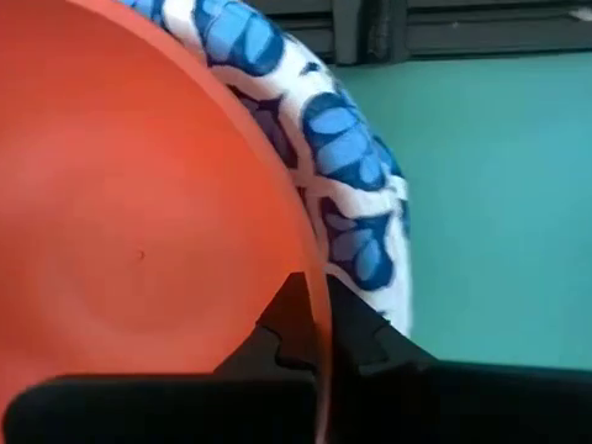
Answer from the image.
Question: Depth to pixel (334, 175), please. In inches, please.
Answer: 4 inches

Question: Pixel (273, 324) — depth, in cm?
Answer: 7 centimeters

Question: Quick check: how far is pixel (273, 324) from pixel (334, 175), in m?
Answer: 0.04 meters

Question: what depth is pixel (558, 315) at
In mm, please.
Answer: 163 millimeters

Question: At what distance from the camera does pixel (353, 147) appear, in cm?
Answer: 10 centimeters

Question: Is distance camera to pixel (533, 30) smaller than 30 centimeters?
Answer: yes

